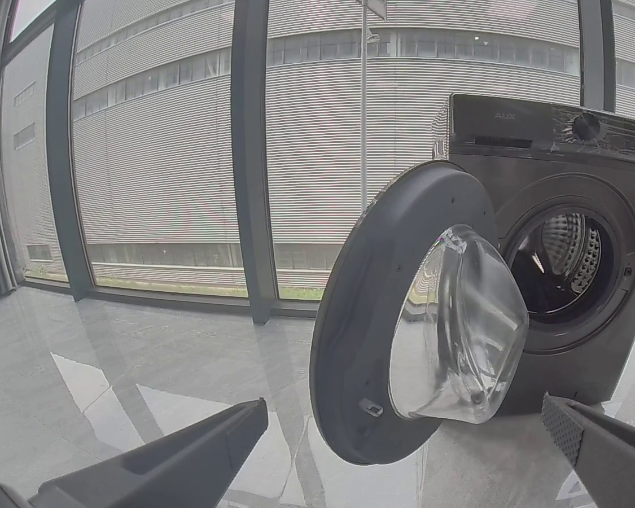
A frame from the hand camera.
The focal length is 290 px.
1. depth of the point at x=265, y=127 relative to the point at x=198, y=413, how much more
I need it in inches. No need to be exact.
Depth difference is 16 inches.
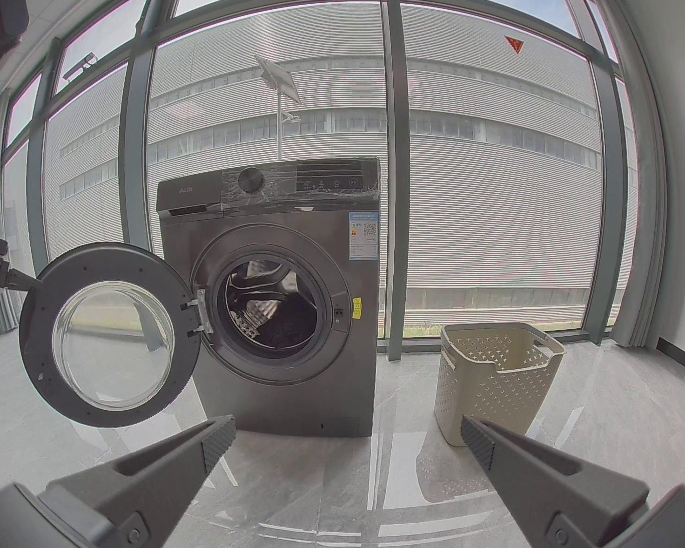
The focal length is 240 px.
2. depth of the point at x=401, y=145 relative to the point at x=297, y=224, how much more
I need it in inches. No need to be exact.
Depth difference is 17 inches.
